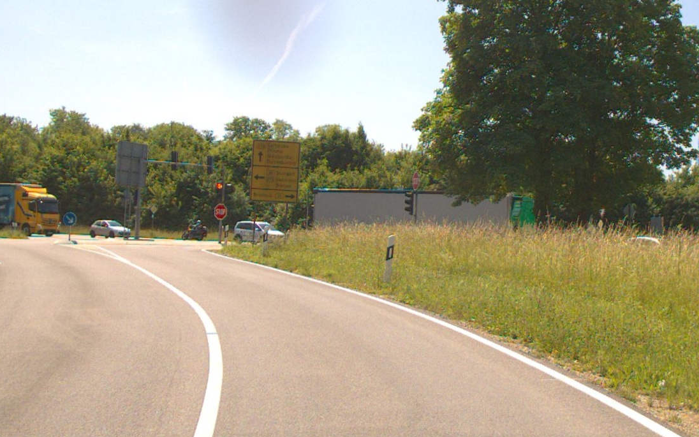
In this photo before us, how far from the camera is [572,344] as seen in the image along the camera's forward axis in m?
11.3

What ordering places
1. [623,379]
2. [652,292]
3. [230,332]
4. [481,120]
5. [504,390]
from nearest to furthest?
[504,390] → [623,379] → [230,332] → [652,292] → [481,120]

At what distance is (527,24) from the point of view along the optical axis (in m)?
38.4

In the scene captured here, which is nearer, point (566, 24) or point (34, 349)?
point (34, 349)

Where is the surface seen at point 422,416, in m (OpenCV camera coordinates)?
(0.54, 1.40, 7.66)

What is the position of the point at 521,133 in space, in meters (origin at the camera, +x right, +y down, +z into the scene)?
(6.22, -2.94, 36.97)

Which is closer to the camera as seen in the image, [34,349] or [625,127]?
[34,349]

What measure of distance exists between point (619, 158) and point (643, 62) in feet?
21.9

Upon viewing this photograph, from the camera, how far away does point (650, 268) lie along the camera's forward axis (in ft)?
56.0

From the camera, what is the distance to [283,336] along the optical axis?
12394mm

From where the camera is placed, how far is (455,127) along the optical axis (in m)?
38.7

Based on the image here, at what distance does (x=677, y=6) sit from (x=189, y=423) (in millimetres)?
40807

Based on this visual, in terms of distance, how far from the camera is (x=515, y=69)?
135 feet

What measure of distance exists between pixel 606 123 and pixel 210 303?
26.3m

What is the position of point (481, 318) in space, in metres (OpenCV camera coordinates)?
(1.87, 1.36, 14.58)

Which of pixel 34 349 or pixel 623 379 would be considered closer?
pixel 623 379

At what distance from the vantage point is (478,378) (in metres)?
9.24

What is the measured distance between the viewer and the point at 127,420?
771 cm

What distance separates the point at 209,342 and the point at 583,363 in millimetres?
4180

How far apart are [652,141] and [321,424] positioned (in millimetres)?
35737

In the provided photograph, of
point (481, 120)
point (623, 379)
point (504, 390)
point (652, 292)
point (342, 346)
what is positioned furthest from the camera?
point (481, 120)

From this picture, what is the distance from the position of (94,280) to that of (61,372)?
12.0m

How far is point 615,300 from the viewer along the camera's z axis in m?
16.5
